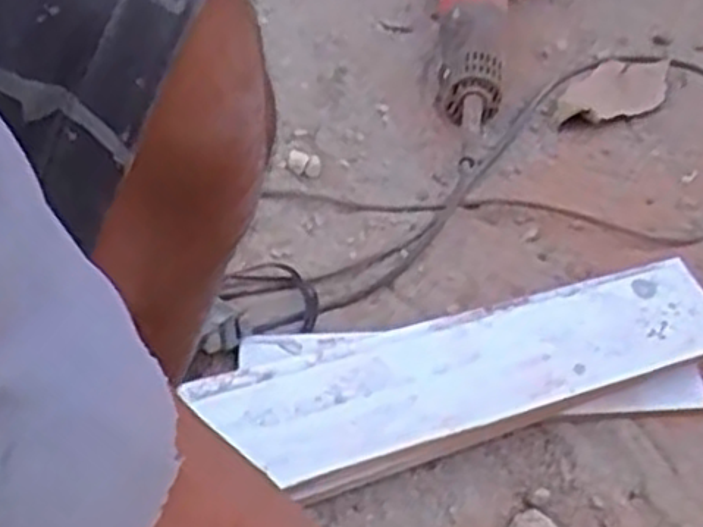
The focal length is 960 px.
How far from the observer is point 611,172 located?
2.738ft

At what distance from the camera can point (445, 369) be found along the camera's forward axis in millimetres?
607

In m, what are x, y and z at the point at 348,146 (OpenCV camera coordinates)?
(-0.003, -0.102, 0.841)

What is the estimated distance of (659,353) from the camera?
62.5 cm

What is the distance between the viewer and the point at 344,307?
0.702 metres

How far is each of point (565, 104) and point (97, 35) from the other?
679 mm

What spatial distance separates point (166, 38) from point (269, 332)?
1.379 feet

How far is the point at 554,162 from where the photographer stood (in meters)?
0.846

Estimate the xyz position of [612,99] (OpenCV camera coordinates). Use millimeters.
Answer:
(235, -147, 872)

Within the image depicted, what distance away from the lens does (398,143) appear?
0.850m

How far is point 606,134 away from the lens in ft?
2.839

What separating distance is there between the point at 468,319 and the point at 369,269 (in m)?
0.110

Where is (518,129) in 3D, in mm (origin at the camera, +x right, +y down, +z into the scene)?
(152, -122, 883)

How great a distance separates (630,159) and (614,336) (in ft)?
0.854

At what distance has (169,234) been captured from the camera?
11.59 inches

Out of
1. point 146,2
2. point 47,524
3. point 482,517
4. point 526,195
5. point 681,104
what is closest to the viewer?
point 47,524

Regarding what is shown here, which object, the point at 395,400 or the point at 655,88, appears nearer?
the point at 395,400

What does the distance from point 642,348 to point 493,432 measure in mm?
113

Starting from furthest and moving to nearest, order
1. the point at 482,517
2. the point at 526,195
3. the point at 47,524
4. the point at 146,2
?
the point at 526,195 → the point at 482,517 → the point at 146,2 → the point at 47,524

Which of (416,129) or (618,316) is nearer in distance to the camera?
(618,316)

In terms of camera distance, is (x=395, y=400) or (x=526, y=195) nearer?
(x=395, y=400)

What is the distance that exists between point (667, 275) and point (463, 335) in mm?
166

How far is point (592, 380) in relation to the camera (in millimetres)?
609
